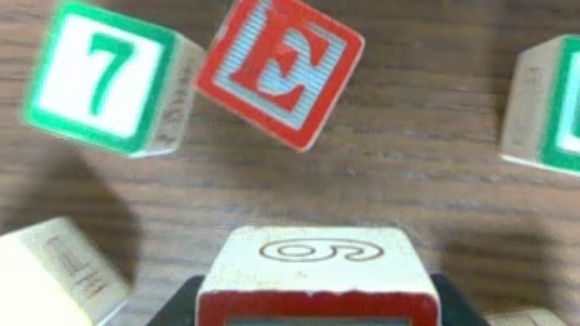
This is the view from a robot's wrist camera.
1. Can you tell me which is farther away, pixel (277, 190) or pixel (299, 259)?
pixel (277, 190)
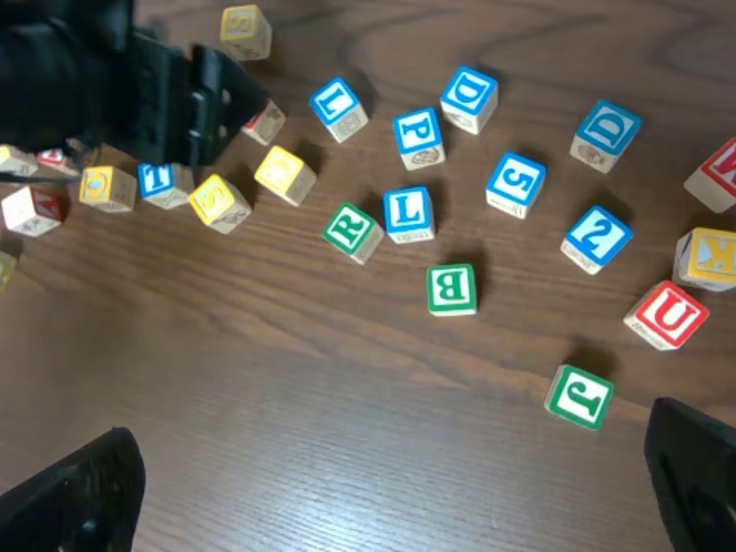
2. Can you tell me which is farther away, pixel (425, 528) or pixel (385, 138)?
pixel (385, 138)
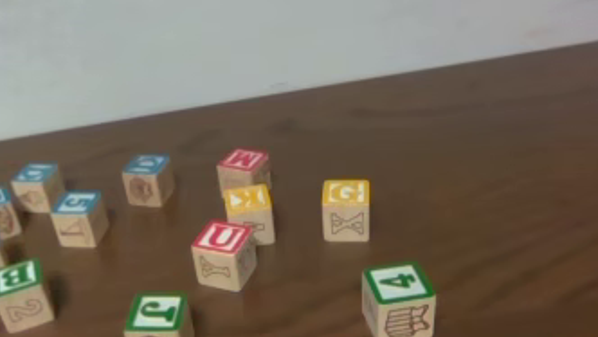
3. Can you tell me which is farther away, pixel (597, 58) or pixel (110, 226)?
pixel (597, 58)
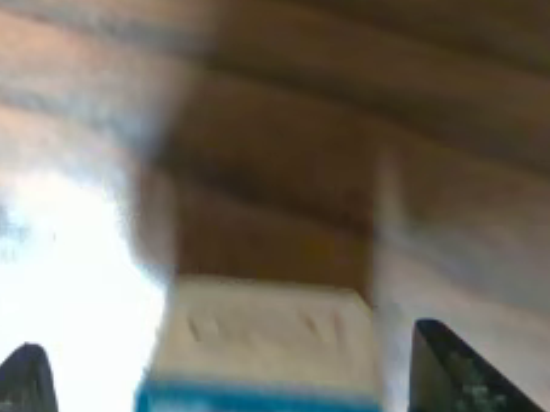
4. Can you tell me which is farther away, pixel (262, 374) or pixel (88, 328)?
pixel (88, 328)
